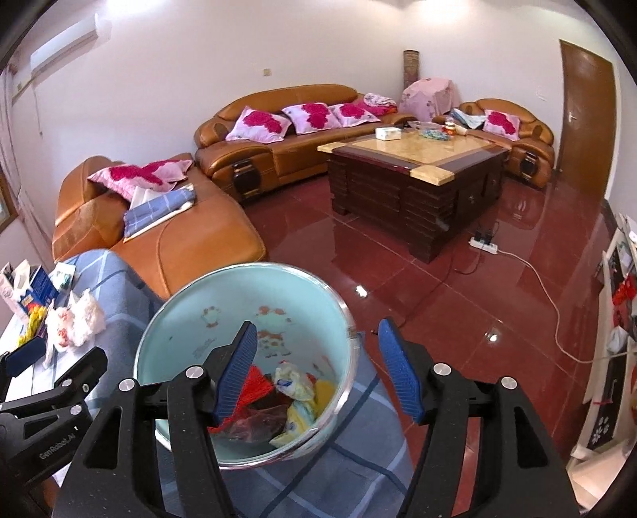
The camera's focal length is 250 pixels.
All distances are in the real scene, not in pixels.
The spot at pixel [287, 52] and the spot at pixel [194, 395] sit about 127.0 inches from each other.
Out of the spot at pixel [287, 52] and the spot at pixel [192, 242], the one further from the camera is the spot at pixel [287, 52].
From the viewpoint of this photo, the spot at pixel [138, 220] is 35.8 inches away.
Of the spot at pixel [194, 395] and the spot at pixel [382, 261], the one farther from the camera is the spot at pixel [382, 261].
